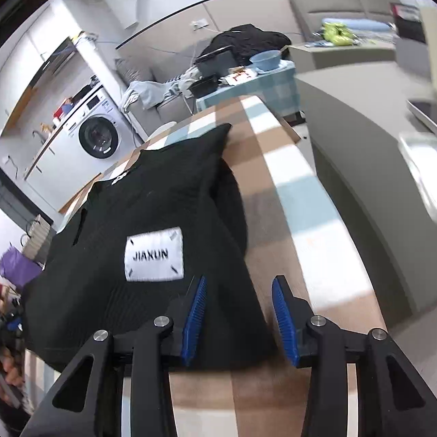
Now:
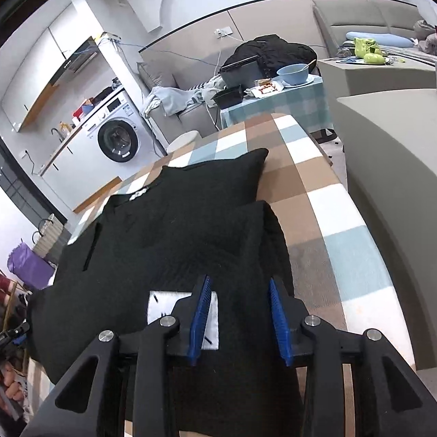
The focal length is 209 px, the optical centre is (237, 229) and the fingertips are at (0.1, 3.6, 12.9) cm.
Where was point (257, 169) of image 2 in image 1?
[221, 142]
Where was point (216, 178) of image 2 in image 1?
[187, 154]
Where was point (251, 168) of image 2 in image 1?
[216, 142]
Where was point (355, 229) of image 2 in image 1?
[305, 179]
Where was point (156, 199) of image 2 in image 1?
[134, 181]
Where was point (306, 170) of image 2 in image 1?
[264, 138]
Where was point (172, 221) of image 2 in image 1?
[148, 195]
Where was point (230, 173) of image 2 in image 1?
[199, 148]
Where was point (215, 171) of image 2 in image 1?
[186, 148]
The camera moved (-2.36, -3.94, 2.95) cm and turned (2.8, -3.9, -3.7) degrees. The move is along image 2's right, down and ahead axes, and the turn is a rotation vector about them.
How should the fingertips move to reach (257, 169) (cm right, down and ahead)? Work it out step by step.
Match in image 1: (221, 142)
Lens distortion: too large to triangulate
Estimated depth ≈ 28.1 cm
Right of the camera ≈ 2.7 cm
Down from the camera ≈ -8.4 cm
Offset = (right, down, depth) − fingertips = (2.7, -8.4, 28.1) − (0.1, 3.6, 12.9) = (2.6, -12.0, 15.2) cm
If I closed now, would that point be between the fingertips? no
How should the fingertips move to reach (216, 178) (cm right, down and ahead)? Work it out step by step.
Match in image 1: (187, 154)
Lens distortion: too large to triangulate
Estimated depth ≈ 29.3 cm
Right of the camera ≈ -3.0 cm
Down from the camera ≈ -7.4 cm
Offset = (right, down, depth) − fingertips = (-3.0, -7.4, 29.3) − (0.1, 3.6, 12.9) = (-3.1, -11.0, 16.4) cm
If I closed now, would that point be between the fingertips? no
